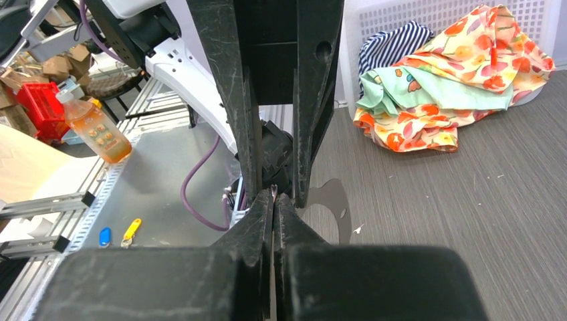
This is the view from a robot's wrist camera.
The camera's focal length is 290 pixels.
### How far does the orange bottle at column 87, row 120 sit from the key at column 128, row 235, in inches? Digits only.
11.6

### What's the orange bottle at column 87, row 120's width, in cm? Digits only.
7.7

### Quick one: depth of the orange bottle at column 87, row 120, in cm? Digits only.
66.5

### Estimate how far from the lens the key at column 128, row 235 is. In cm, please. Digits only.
57.8

